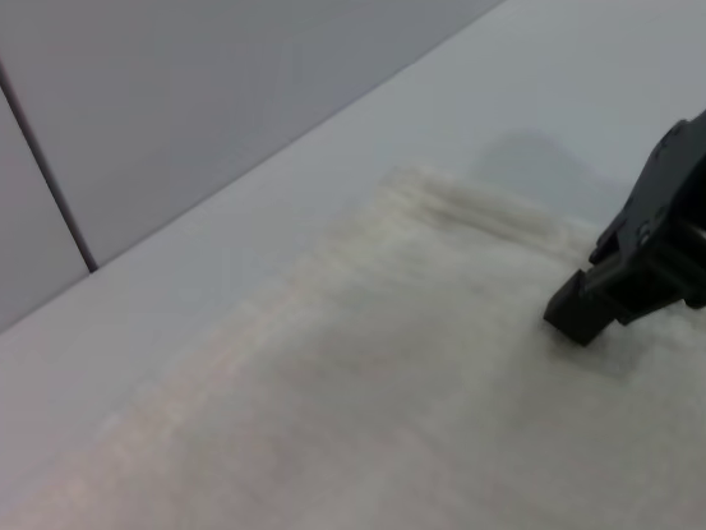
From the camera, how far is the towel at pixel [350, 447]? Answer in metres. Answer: The camera is 0.283 metres from the towel at pixel [350, 447].
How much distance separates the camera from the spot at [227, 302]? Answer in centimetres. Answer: About 35.2 centimetres from the camera.
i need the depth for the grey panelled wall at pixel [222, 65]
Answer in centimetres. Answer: That's 38.0 centimetres.
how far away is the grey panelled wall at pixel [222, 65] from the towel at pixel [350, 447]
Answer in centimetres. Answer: 20.0 centimetres or so.
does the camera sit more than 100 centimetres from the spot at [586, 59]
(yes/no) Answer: No.
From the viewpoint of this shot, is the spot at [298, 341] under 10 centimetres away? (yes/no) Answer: No.
